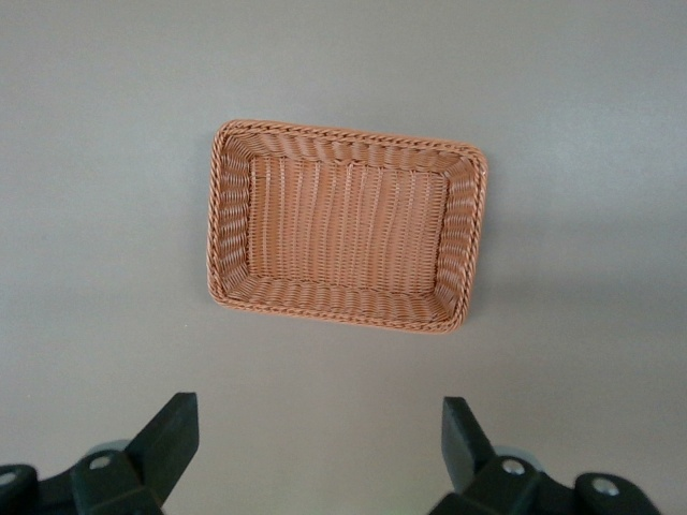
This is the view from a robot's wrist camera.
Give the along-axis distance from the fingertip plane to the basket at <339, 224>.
About 17.0 in
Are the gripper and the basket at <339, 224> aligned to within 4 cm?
No
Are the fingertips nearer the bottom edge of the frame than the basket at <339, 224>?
Yes
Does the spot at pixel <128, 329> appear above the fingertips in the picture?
Yes
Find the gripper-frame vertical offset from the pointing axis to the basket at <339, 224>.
3.0 in up
